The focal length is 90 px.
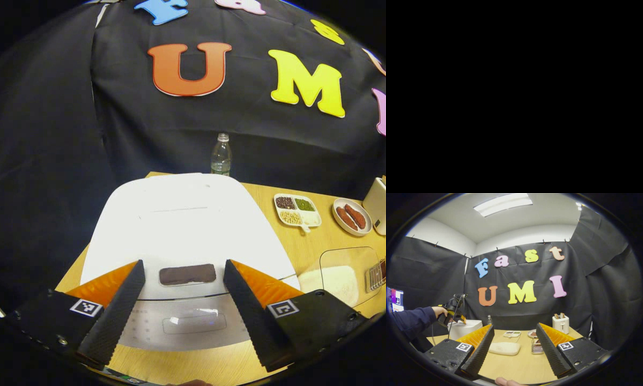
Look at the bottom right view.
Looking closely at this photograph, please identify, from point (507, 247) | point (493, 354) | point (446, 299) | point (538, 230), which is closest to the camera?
point (493, 354)

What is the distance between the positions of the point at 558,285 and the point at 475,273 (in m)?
1.275

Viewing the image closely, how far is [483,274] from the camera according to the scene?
1.272 m

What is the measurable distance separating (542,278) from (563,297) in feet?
1.266

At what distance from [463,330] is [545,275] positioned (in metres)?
1.110

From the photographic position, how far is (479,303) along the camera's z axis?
45.18 inches

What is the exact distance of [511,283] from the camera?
1177 mm

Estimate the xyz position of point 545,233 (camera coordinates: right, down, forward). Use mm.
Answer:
(779, -1605, 1629)

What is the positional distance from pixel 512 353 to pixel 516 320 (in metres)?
0.665

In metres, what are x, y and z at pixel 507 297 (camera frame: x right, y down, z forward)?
(-0.098, 0.127, 1.123)

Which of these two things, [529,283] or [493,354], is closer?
[493,354]

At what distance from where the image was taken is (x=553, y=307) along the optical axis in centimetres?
92.2

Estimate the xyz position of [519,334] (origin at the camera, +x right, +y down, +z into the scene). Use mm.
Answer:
(44, 478, 702)

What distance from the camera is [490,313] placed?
1113mm

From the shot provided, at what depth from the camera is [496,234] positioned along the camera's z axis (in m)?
2.216

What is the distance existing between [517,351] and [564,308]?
789mm

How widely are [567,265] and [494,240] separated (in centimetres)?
216.1

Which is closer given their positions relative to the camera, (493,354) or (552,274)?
(493,354)

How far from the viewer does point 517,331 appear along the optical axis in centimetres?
80.9

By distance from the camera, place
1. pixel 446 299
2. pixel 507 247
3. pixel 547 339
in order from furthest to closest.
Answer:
pixel 507 247, pixel 446 299, pixel 547 339

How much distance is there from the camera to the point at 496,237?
2155 mm

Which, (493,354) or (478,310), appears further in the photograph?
(478,310)

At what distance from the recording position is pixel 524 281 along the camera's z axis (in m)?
1.147
